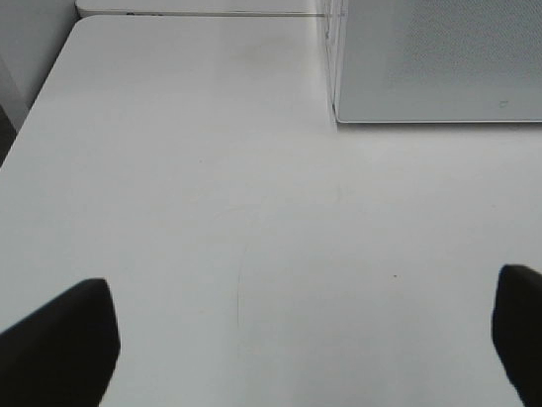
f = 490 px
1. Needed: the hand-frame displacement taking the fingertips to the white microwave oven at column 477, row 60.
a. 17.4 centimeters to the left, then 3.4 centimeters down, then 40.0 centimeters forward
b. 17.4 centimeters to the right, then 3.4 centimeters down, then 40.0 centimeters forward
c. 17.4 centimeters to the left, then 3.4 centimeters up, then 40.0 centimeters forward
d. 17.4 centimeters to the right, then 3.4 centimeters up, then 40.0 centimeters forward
d. 17.4 centimeters to the right, then 3.4 centimeters up, then 40.0 centimeters forward
